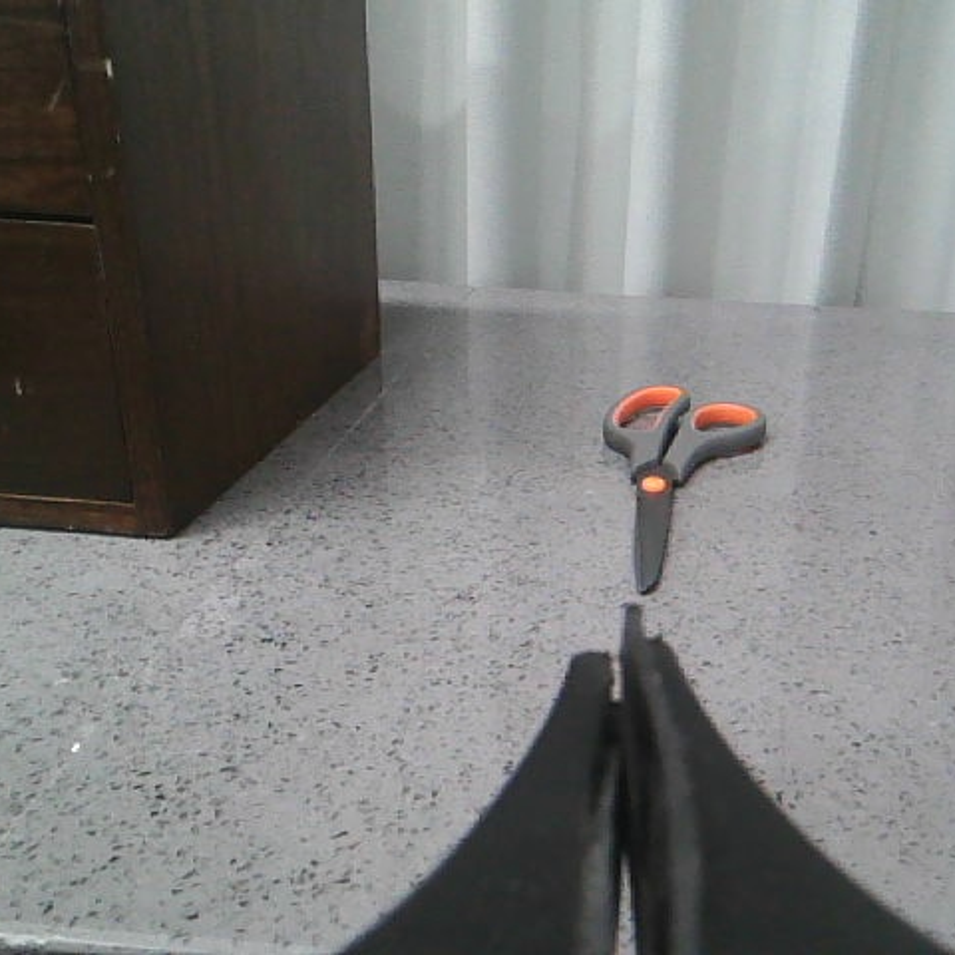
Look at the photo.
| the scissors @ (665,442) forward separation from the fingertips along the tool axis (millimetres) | 339 |
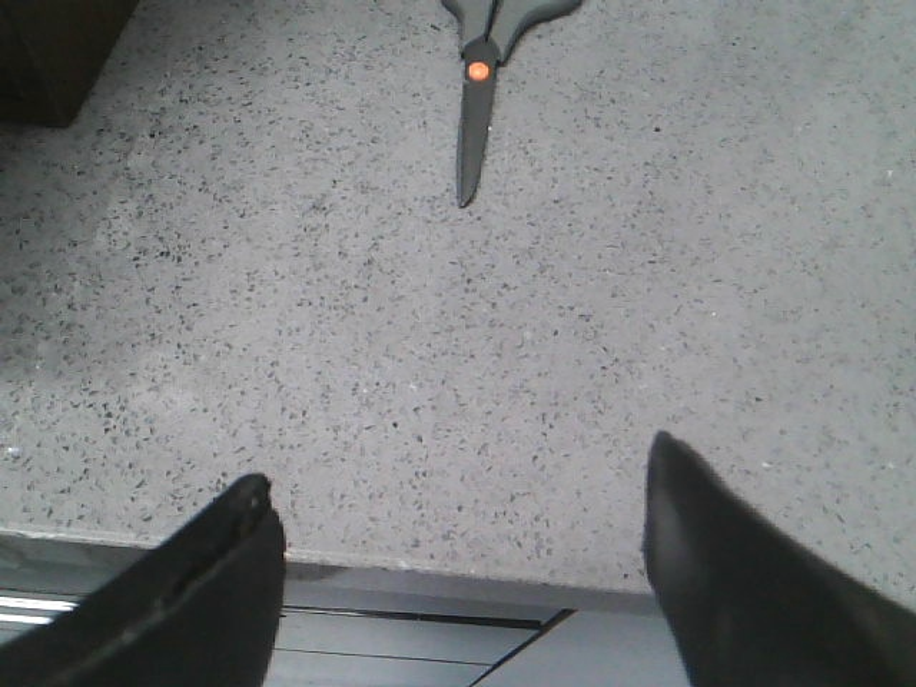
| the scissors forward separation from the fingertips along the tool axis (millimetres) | 296 |
